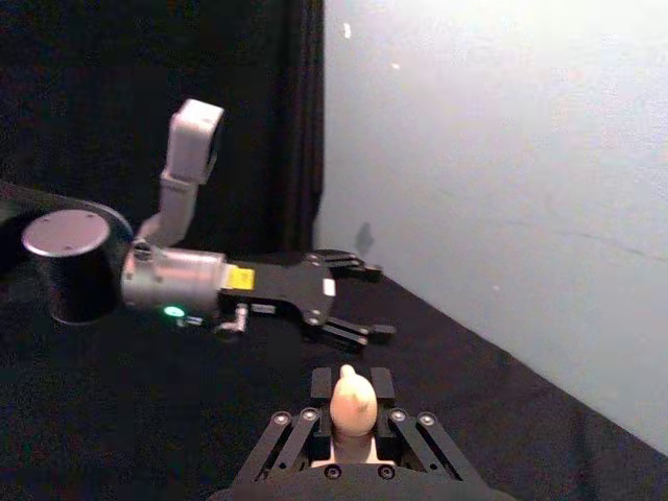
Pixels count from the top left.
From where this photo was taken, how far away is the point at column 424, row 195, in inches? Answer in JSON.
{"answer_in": 26.3}
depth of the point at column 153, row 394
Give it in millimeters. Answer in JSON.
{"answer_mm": 411}
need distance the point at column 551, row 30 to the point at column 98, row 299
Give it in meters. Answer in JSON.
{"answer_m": 0.534}
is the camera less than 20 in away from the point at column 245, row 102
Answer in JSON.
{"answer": false}
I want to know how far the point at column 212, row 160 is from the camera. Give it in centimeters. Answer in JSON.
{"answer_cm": 28.5}
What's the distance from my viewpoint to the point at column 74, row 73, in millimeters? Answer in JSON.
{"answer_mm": 757}
